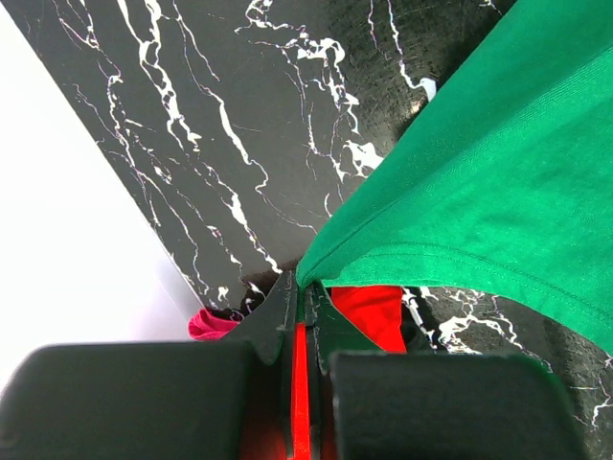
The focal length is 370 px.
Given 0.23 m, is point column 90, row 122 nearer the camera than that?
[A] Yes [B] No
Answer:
B
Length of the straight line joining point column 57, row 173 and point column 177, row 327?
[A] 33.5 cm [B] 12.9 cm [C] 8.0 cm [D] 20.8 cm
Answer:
D
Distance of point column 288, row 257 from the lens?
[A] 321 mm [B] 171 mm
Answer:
A
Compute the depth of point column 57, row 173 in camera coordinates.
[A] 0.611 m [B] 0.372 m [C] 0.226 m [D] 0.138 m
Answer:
B
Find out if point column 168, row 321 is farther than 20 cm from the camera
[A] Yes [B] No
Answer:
A
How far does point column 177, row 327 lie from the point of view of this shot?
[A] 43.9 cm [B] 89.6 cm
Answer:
A
